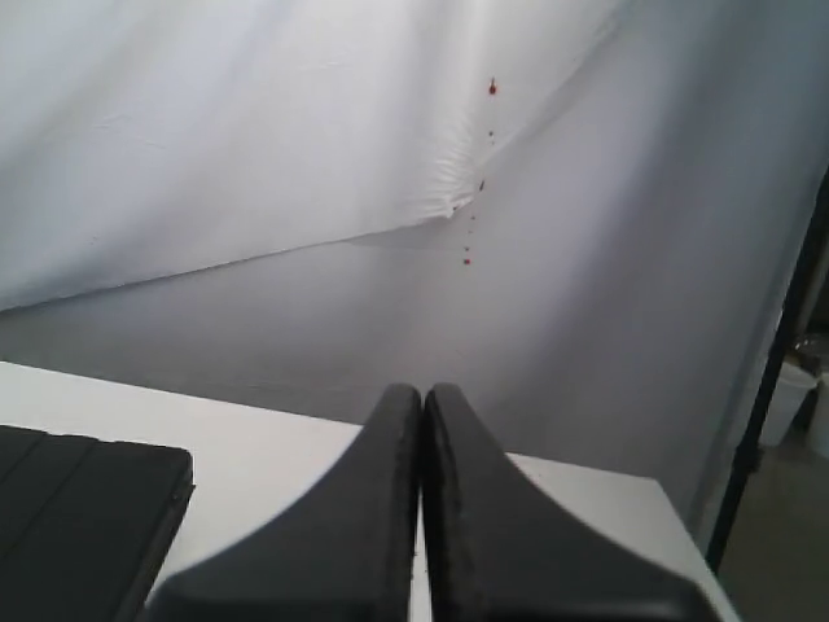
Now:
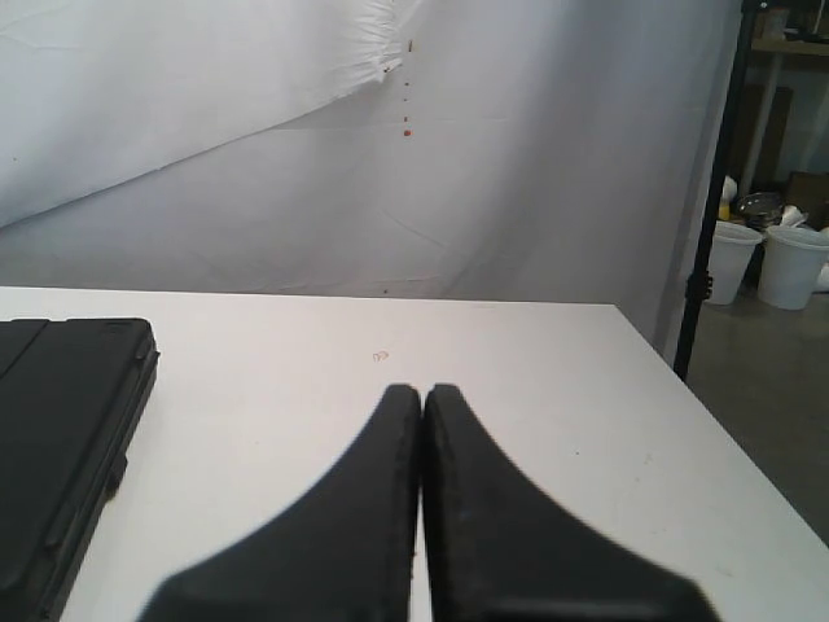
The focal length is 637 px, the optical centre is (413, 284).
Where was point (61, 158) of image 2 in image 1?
[137, 244]
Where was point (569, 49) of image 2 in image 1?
[636, 205]
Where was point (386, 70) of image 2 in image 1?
[456, 208]
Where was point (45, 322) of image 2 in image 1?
[94, 441]
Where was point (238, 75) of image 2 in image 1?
[315, 190]
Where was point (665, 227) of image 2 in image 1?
[716, 389]
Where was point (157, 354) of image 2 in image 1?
[192, 487]
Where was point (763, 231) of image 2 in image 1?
[818, 376]
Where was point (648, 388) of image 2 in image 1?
hidden
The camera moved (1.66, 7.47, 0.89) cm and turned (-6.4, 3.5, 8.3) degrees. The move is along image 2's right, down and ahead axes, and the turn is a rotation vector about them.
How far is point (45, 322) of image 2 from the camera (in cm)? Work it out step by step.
Same point in image 1: (94, 441)
Lens distortion: small
Without the rotation = (94, 441) rotated by (6.4, -3.5, -8.3) degrees = (74, 418)
Disparity in y = 418 - 322 = 96 px
Pixels from centre = 418 - 284 = 134 px
Depth = (focal length * move down - pixels from centre * move ahead) / disparity = (637 * 7.47 - 134 * 0.89) / 96 = (4758.39 - 119.26) / 96 = 4639.13 / 96 = 48.3 cm
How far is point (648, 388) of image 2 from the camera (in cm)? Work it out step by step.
Same point in image 1: hidden, so can't triangulate
Depth by eye ≈ 58.4 cm
